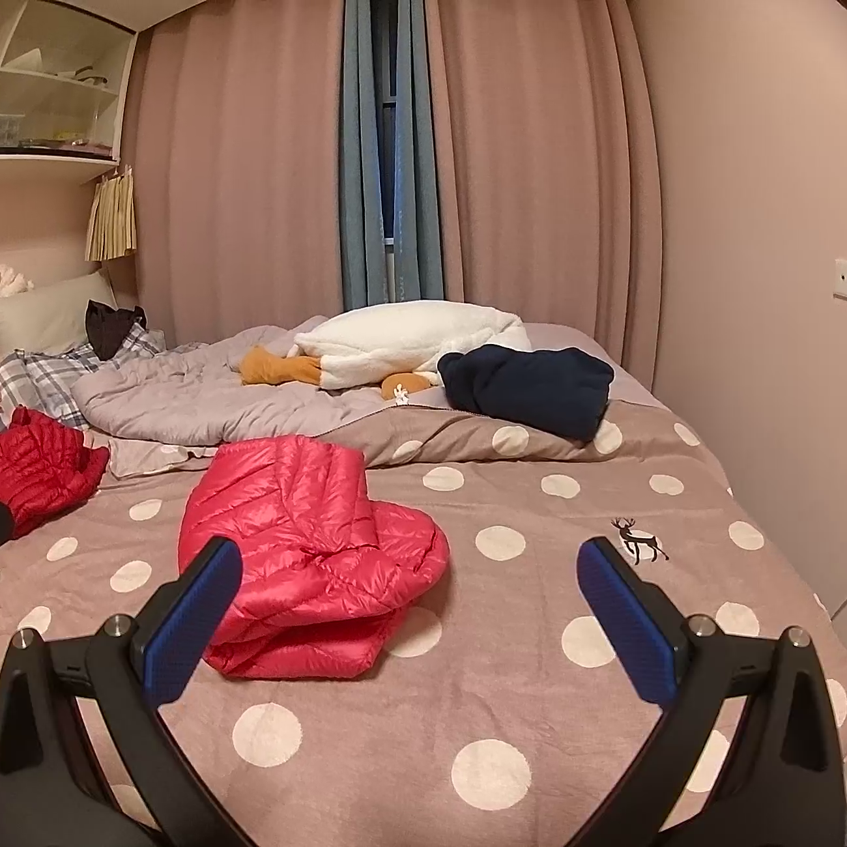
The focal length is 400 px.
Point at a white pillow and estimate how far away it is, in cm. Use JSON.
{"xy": [367, 345], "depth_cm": 84.7}
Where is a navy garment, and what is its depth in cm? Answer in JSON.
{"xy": [555, 392], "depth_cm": 66.8}
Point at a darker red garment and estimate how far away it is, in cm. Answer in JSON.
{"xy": [334, 565], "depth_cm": 33.6}
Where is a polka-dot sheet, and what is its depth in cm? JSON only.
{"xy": [497, 716], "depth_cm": 27.0}
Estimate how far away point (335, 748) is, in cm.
24.4
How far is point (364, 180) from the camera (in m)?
1.208
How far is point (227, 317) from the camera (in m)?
1.456
